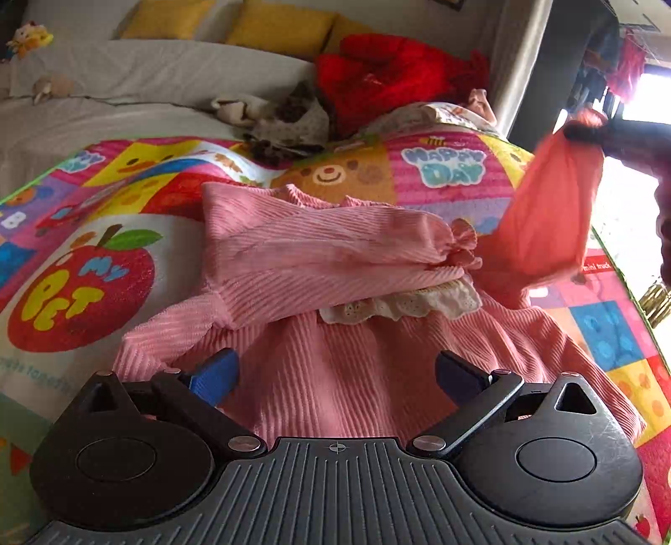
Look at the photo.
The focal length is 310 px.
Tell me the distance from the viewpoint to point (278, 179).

0.480 meters

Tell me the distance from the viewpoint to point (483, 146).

0.481 meters

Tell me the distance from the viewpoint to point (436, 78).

0.787 meters

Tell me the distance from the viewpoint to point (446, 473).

0.051 meters

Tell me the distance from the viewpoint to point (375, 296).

0.196 meters

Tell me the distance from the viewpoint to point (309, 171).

0.475 meters

